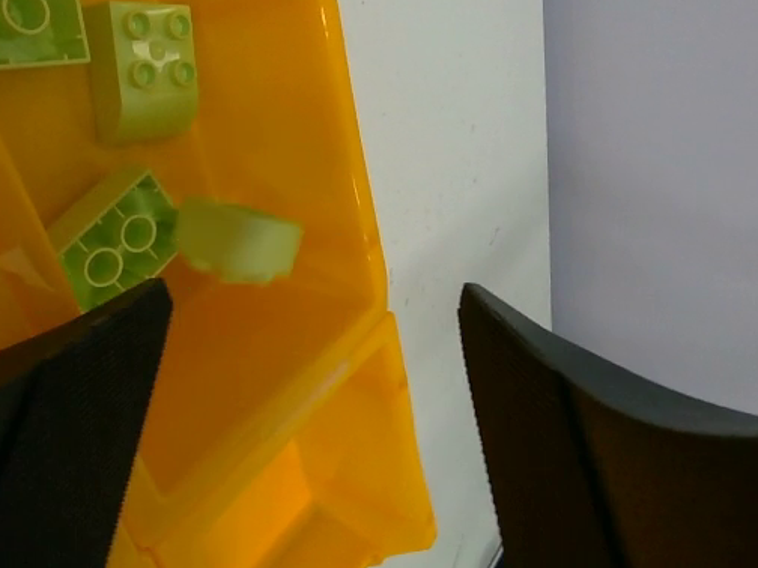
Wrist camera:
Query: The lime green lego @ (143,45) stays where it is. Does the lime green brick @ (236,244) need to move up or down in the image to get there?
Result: up
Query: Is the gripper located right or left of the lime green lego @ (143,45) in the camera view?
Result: right
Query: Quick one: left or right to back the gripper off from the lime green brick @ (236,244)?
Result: right
